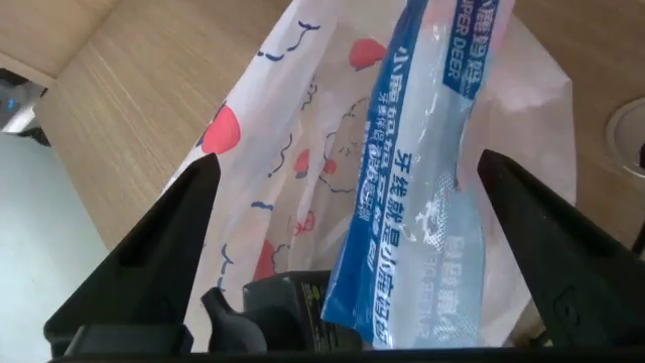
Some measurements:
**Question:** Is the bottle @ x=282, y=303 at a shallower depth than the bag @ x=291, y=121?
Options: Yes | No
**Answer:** Yes

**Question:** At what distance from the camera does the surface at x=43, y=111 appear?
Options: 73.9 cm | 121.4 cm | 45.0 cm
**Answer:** 45.0 cm

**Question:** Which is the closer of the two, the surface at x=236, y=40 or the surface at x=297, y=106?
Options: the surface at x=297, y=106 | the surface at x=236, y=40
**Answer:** the surface at x=297, y=106

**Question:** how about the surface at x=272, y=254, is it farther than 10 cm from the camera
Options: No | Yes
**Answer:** Yes

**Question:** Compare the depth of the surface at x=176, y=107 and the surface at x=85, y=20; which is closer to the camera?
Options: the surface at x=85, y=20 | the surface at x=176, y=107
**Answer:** the surface at x=176, y=107

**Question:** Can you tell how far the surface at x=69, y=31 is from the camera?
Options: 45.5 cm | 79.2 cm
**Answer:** 45.5 cm

